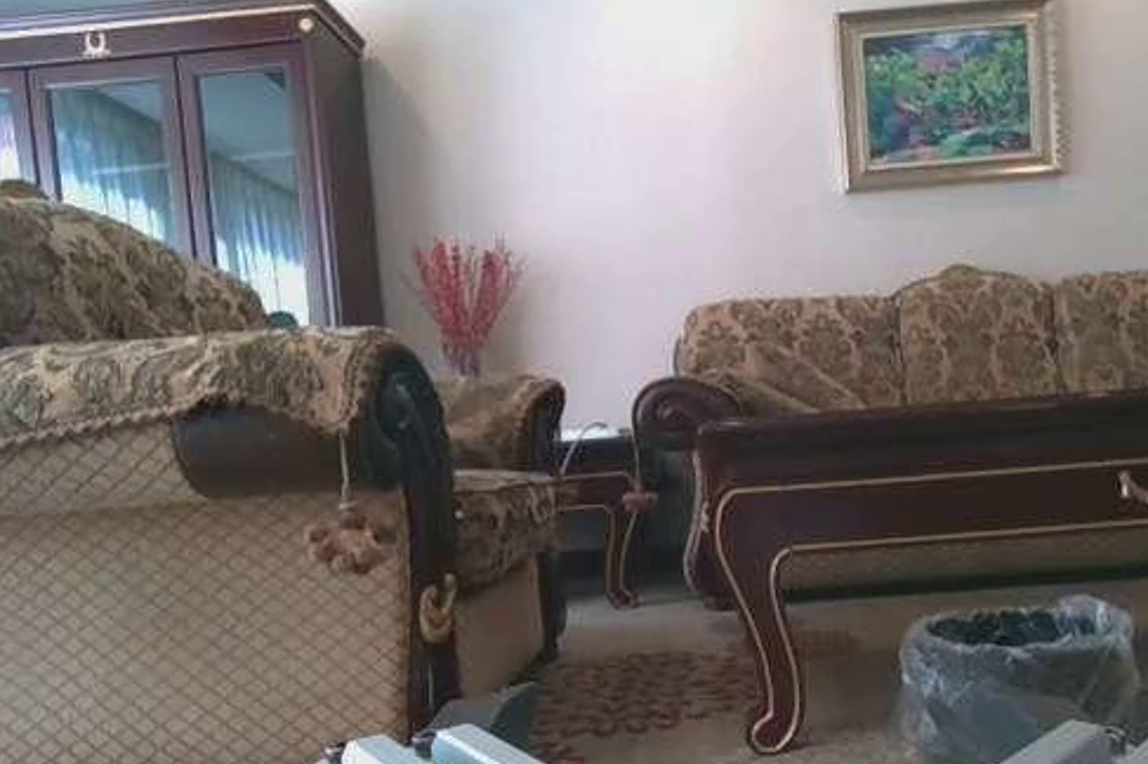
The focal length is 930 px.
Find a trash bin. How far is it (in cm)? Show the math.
Position in the image: (993, 677)
Edges: (898, 701), (1137, 670)
Size in the image = √((1137 - 898)² + (701 - 670)²) = 241 px
Physical size ≈ 22.8 cm
Depth = focal length × physical size / size in the image = 930 × 22.8 / 241 = 88.0 cm
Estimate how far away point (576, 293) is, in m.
3.427
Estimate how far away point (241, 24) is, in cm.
298.6
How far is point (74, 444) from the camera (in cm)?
109.4
